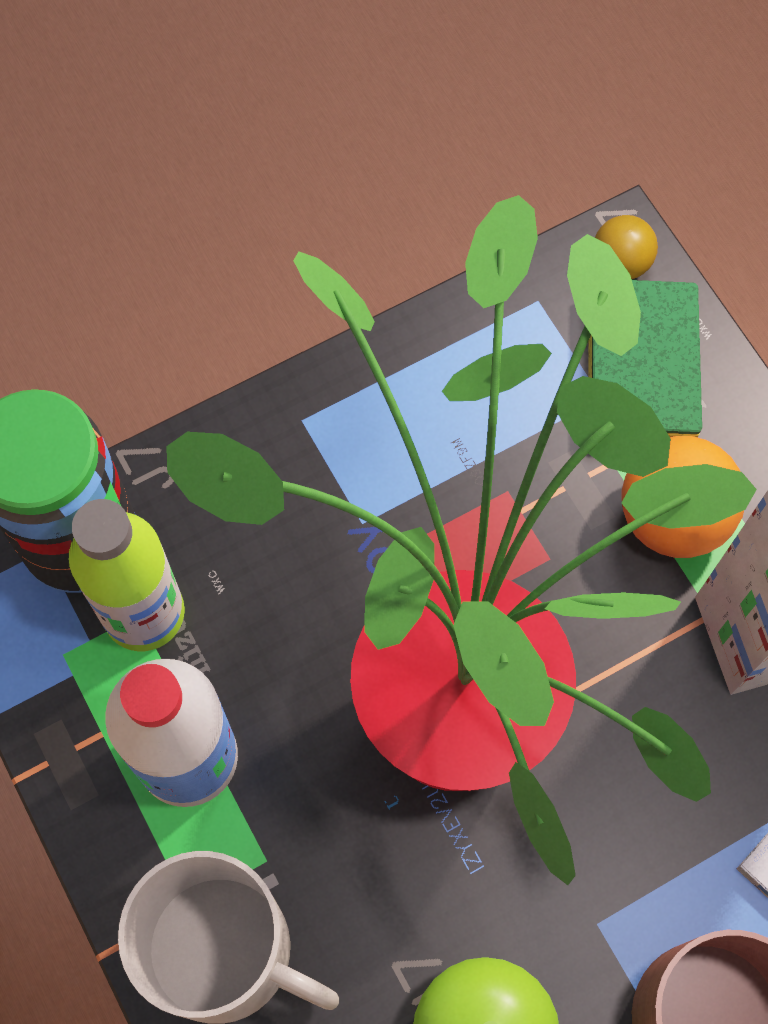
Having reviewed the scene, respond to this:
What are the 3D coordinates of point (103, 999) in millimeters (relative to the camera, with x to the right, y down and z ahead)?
(-305, 530, 1680)

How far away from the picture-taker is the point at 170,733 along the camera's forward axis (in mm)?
797

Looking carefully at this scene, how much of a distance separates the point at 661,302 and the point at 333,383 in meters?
0.22

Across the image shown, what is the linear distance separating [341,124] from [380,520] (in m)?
1.54

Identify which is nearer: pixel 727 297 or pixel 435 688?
pixel 435 688

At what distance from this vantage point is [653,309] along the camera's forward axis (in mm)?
1012

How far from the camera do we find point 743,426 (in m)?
1.01

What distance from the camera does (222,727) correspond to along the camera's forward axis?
84.2 centimetres

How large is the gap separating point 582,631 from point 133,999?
1.134 ft

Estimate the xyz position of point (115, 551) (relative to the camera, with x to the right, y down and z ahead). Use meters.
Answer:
(-0.141, 0.021, 0.814)

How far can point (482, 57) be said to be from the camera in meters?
2.10

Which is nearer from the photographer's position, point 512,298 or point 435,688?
point 435,688

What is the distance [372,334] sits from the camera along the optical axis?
103.2 centimetres

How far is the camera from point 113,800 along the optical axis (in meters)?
0.93

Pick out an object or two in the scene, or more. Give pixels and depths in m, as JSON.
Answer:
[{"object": "mug", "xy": [209, 941], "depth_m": 0.894}, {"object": "bottle", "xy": [172, 732], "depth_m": 0.797}]

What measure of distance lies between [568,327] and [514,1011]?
448 millimetres

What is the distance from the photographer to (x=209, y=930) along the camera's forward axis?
89.6 centimetres
